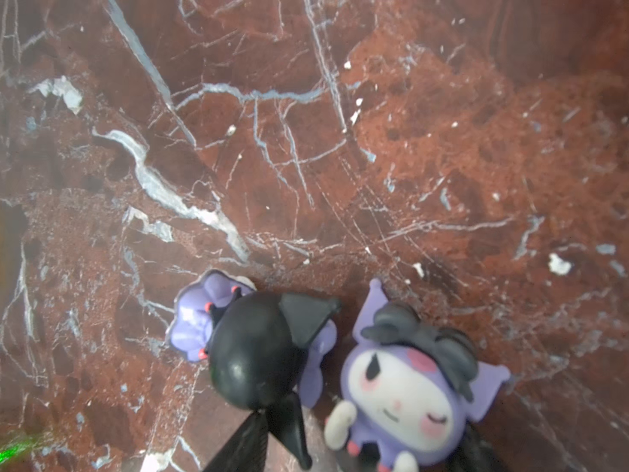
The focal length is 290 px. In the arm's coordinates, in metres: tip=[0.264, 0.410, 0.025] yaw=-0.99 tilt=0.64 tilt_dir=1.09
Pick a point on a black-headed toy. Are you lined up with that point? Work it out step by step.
Black-headed toy: at (254, 357)
Spot straight below the gripper: (348, 425)
Error right in the picture ≈ -0.025 m
Error up in the picture ≈ 0.022 m
Picture right, in the arm's axes = (cos(yaw), sin(yaw)) = (cos(-0.99), sin(-0.99)) = (0.549, -0.836)
Picture up, in the arm's axes = (-sin(yaw), cos(yaw)) = (0.836, 0.549)
Move = error right · picture right + error up · picture up = -0.025 · (0.549, -0.836) + 0.022 · (0.836, 0.549) = (0.005, 0.033) m
Target = tip + move = (0.264, 0.410) + (0.005, 0.033) = (0.269, 0.443) m
Length of the move = √(0.005² + 0.033²) = 0.033 m
Lined up (within 0.02 m)? 0.033 ≥ 0.02, so no
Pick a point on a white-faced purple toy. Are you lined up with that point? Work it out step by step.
White-faced purple toy: at (400, 402)
Spot straight below the gripper: (348, 425)
Error right in the picture ≈ 0.021 m
Error up in the picture ≈ 0.015 m
Picture right, in the arm's axes = (cos(yaw), sin(yaw)) = (cos(-0.99), sin(-0.99)) = (0.549, -0.836)
Picture up, in the arm's axes = (-sin(yaw), cos(yaw)) = (0.836, 0.549)
Move = error right · picture right + error up · picture up = 0.021 · (0.549, -0.836) + 0.015 · (0.836, 0.549) = (0.024, -0.009) m
Target = tip + move = (0.264, 0.410) + (0.024, -0.009) = (0.288, 0.401) m
Length of the move = √(0.024² + (-0.009)²) = 0.026 m
Lined up (within 0.02 m)? 0.026 ≥ 0.02, so no
